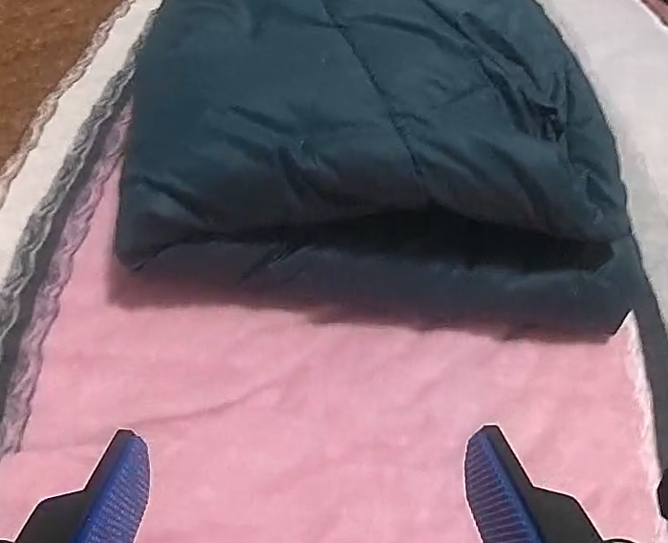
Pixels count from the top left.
(1) The surface at (385, 326) farther than the dark teal quilted jacket seen at (371, 92) by, in cm? A rough figure will do.
Solution: 6 cm more distance.
(2) how far is it the blanket seen at (218, 398) to the surface at (280, 99)
I need it in cm. A rough figure will do.
Solution: It comes to 13 cm.
(3) From this vantage point, how far off is the blanket seen at (218, 398), in cm? A rough figure will do.
Solution: Approximately 26 cm.
(4) Checking: how far is the surface at (6, 494) from my camera right now, in cm? A rough figure will do.
Solution: Roughly 21 cm.
(5) Which of the two, the surface at (451, 398) or the surface at (280, 99), is further from the camera?
Solution: That's the surface at (451, 398).
(6) Depth estimate for the surface at (377, 495), please. I need it in cm. A rough figure will do.
Solution: I'd say 24 cm.
(7) What distance is the surface at (583, 232) from the camera at, in cm? A rough figure will do.
Solution: About 27 cm from the camera.
(8) Would you say the surface at (386, 380) sits under 60 cm away from the camera? Return a boolean.
Solution: True
